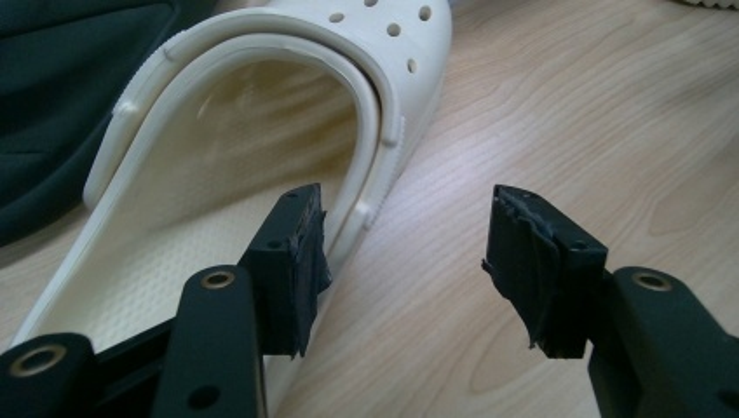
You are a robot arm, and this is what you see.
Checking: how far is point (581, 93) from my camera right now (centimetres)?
That's 26.2 centimetres.
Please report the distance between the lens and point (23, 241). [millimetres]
That's 168 millimetres.
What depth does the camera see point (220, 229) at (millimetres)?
About 183 millimetres from the camera.
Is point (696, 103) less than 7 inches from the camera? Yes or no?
no
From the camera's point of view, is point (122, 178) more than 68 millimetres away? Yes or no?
yes
